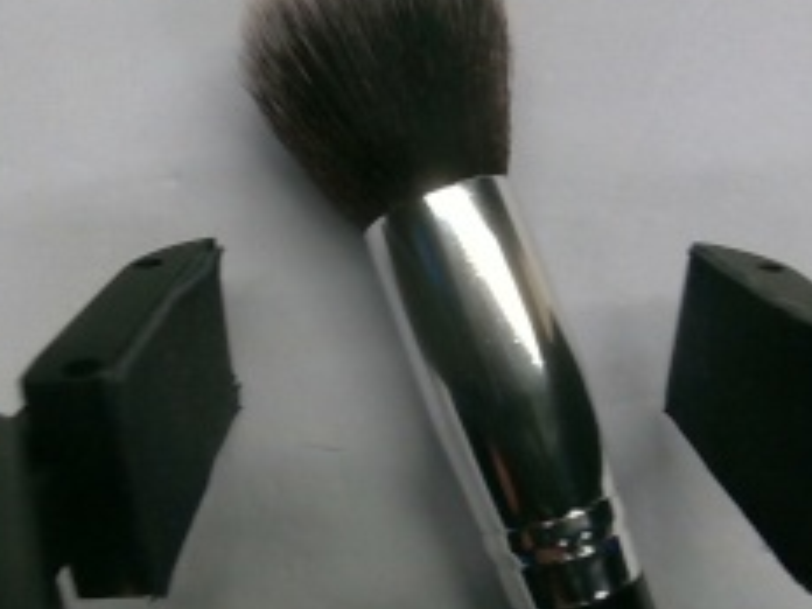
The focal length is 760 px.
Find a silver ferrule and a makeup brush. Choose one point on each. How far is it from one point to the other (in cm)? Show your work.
Silver ferrule: at (463, 278), depth ≈ 8.7 cm
Makeup brush: at (376, 22), depth ≈ 8.4 cm
Offset in the image plane ≈ 3.0 cm
Depth offset = 8.7 - 8.4 = 0.3 cm
Straight-line distance = √(offset in the image plane² + depth offset²) = √(3.0² + 0.3²) = 3.0 cm
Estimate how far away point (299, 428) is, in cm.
10.2
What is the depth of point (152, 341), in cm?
6.7
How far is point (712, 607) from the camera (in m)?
0.104
